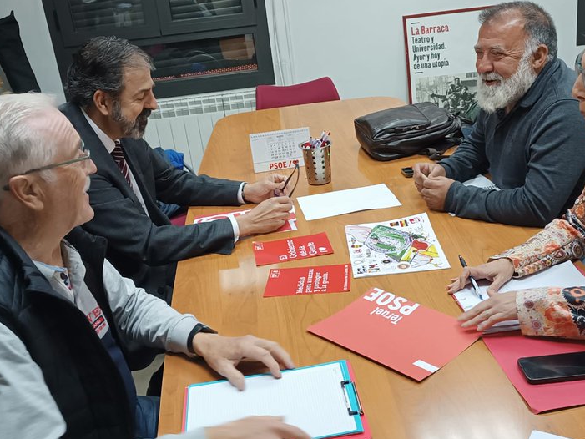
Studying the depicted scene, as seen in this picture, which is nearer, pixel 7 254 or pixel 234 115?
pixel 7 254

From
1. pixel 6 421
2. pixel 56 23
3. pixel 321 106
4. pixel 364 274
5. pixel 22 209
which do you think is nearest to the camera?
pixel 6 421

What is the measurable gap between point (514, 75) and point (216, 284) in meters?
1.14

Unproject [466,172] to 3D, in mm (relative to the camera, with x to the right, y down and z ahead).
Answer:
(647, -175, 2322)

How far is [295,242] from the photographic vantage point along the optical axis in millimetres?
1836

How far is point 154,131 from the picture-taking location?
14.0 feet

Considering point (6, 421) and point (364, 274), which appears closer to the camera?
point (6, 421)

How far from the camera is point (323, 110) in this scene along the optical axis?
10.8ft

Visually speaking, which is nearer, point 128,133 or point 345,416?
point 345,416

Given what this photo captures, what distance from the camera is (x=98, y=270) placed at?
1.48 metres

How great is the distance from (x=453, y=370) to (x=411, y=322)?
0.18 metres

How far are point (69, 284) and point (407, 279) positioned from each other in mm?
783

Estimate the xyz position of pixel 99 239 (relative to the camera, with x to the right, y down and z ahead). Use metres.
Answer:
(-0.43, 0.05, 1.45)

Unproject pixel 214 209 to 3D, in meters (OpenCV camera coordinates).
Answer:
(-0.27, -0.03, 2.25)

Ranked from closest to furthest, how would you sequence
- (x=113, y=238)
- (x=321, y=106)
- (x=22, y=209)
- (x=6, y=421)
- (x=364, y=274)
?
(x=6, y=421), (x=22, y=209), (x=364, y=274), (x=113, y=238), (x=321, y=106)

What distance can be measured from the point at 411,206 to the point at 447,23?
8.17 ft

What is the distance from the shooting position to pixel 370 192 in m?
2.14

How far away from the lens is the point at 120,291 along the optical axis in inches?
62.0

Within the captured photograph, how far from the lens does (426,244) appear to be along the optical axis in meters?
1.73

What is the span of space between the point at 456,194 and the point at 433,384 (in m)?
0.84

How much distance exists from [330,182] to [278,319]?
933 mm

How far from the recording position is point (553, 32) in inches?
77.6

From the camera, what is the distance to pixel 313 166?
7.38 ft
